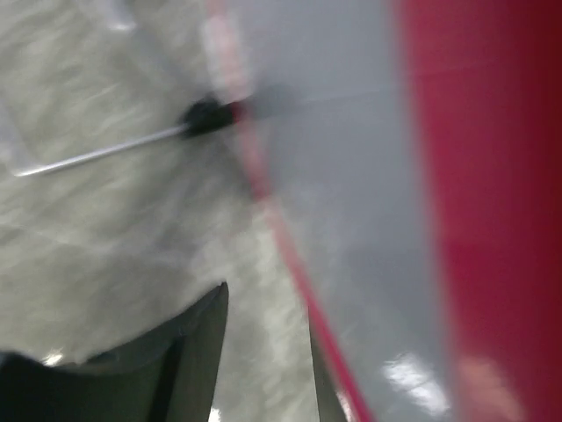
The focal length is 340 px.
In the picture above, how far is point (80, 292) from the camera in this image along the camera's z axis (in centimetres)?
20.0

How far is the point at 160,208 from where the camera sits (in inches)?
9.04

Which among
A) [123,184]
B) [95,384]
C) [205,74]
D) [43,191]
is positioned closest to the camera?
[95,384]

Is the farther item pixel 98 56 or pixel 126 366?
pixel 98 56

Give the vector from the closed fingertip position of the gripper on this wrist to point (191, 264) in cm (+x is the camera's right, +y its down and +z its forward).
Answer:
(-5.4, 1.7, 8.4)

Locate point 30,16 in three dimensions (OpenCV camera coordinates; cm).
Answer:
(-15.5, -12.2, 21.2)

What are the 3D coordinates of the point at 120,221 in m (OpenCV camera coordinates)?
(-0.101, 0.006, 0.217)

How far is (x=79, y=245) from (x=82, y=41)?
134mm

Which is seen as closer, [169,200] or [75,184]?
[75,184]

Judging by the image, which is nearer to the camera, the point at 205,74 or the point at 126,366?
the point at 126,366

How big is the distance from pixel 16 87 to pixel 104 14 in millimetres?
78

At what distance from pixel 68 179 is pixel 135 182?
1.50 inches

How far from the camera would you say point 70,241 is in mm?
202

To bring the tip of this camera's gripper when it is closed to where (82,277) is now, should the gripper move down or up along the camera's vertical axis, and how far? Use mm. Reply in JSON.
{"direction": "down", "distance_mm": 20}

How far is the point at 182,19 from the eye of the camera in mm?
260

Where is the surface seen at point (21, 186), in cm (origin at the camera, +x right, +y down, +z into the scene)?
(-14.8, -1.5, 19.5)

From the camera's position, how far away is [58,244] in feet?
0.653

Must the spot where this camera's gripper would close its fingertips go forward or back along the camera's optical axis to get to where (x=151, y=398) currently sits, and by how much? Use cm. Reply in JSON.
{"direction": "back", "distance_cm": 11.8}

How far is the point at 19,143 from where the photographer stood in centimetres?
19.8

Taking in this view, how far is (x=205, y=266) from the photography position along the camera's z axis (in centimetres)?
23.7

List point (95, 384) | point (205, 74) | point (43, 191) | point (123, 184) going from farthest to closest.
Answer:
1. point (205, 74)
2. point (123, 184)
3. point (43, 191)
4. point (95, 384)

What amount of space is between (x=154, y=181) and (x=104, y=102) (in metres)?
0.060

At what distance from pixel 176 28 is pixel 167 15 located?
0.011 meters

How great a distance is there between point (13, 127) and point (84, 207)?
59 millimetres

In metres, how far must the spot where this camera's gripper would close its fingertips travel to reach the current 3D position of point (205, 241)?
0.102

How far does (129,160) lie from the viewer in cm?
22.5

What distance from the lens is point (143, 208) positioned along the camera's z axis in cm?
22.4
